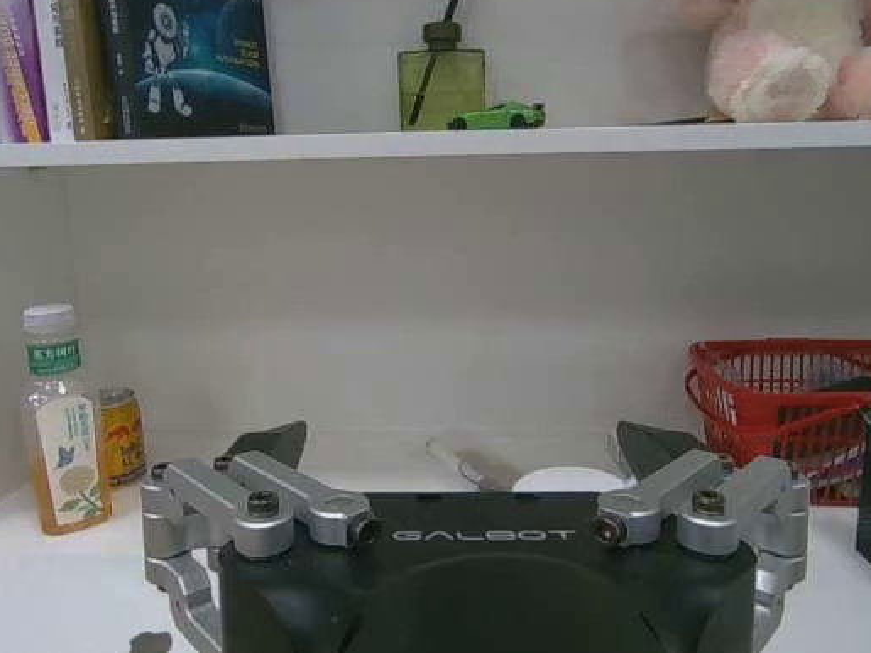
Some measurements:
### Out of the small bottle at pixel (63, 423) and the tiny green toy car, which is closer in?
Of the tiny green toy car and the small bottle at pixel (63, 423), the one nearer the lens is the tiny green toy car.

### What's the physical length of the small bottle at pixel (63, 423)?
The length of the small bottle at pixel (63, 423) is about 20.5 centimeters.

